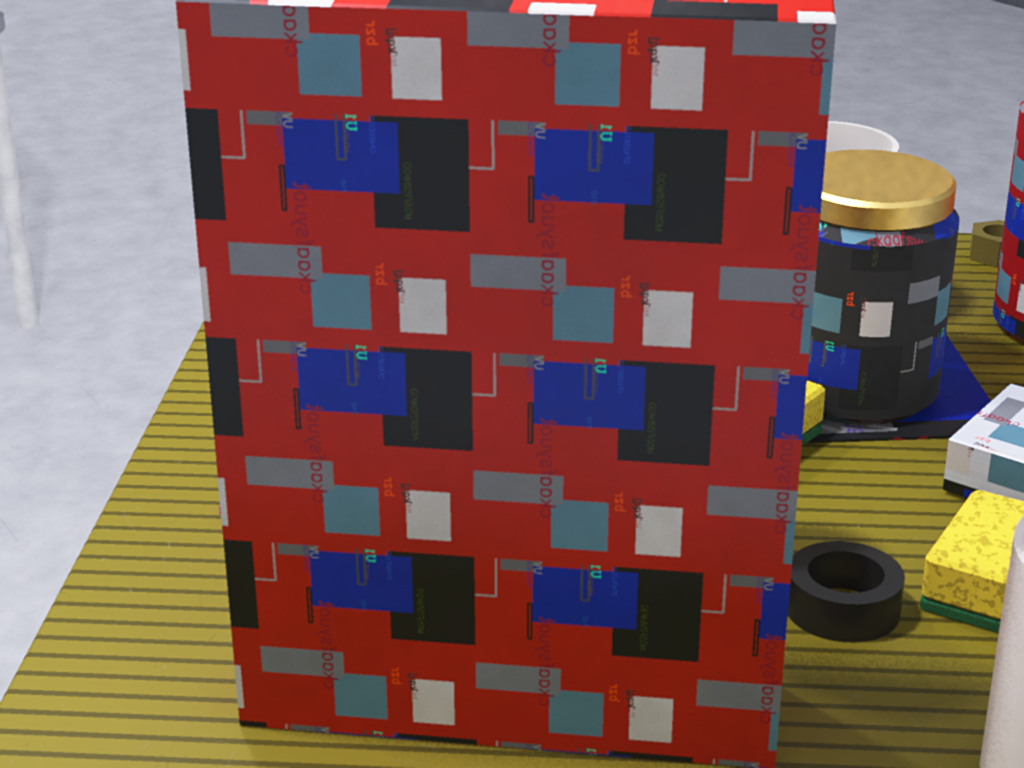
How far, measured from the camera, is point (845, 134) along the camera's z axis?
3.258 feet

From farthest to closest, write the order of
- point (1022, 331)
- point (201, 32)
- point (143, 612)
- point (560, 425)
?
point (1022, 331), point (143, 612), point (560, 425), point (201, 32)

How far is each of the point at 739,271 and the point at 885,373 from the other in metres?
0.328

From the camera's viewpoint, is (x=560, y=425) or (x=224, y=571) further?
(x=224, y=571)

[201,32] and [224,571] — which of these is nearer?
[201,32]

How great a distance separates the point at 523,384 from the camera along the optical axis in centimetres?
60.2

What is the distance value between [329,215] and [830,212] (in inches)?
13.62

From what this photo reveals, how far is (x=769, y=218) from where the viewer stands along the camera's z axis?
564 mm

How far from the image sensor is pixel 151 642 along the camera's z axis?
735 millimetres

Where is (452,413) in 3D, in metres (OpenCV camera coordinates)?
(-0.020, 0.010, 0.610)

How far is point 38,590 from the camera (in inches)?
77.77

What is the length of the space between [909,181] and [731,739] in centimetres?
33.3

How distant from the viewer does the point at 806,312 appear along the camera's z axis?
57.6 cm

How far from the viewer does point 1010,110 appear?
346.9 centimetres

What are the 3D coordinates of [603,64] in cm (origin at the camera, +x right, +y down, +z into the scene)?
(2.8, -9.8, 54.8)

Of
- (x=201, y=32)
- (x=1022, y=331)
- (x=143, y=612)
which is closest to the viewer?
(x=201, y=32)

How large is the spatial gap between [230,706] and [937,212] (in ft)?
1.342

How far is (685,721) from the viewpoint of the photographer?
65.6cm

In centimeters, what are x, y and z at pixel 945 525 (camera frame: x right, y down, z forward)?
(19.9, 6.5, 81.6)

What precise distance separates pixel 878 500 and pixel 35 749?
15.64 inches

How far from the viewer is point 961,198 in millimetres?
3046

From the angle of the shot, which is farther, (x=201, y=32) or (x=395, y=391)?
(x=395, y=391)

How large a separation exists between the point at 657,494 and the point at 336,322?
12.5 centimetres
